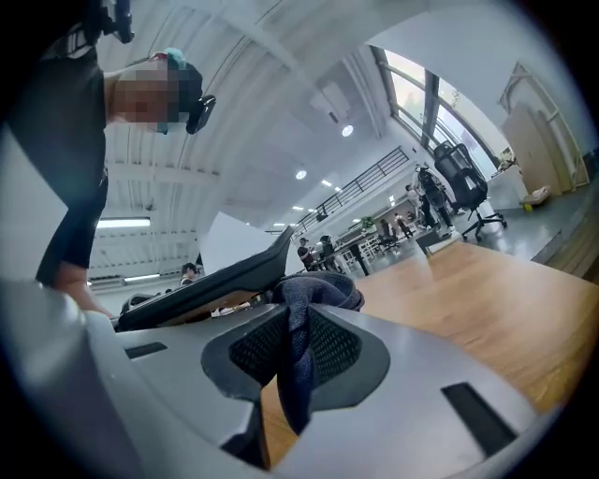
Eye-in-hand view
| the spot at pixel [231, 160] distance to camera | 179 cm. |
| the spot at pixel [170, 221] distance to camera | 239 cm. |
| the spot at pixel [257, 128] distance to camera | 146 cm. |
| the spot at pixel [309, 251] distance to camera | 410 cm. |
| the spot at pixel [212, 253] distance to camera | 319 cm. |
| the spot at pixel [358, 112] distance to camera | 418 cm. |
